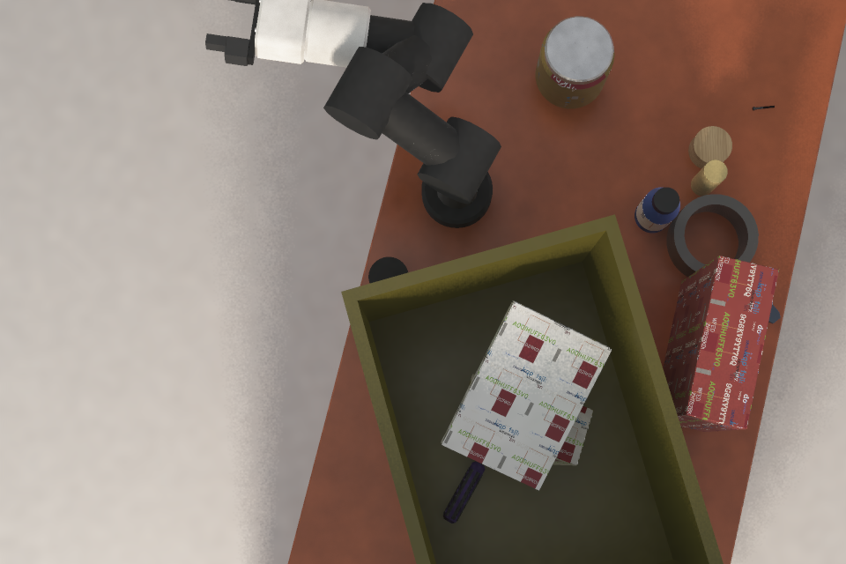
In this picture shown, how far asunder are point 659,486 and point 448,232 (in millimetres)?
397

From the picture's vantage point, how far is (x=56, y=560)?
2089 millimetres

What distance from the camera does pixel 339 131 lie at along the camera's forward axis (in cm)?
218.4

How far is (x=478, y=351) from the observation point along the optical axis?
149.0cm

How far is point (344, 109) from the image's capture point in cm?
123.7

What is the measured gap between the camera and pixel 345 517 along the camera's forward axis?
1468mm

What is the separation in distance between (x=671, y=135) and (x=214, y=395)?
0.97 m

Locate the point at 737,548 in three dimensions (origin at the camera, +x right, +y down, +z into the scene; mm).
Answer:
(534, 453, 2078)

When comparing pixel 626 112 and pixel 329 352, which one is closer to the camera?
pixel 626 112

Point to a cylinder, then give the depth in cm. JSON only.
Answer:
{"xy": [708, 177], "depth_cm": 144.2}

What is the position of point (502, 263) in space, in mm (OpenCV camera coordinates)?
(86, -20, 1312)

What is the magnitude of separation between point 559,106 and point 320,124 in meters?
0.75

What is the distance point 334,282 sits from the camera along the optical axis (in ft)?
7.05

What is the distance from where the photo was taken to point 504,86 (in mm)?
1538

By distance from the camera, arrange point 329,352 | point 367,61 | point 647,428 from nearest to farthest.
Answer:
point 367,61 → point 647,428 → point 329,352

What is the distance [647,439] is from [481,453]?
19.5cm

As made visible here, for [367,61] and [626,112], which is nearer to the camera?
[367,61]

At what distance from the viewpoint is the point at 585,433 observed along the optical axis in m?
1.41
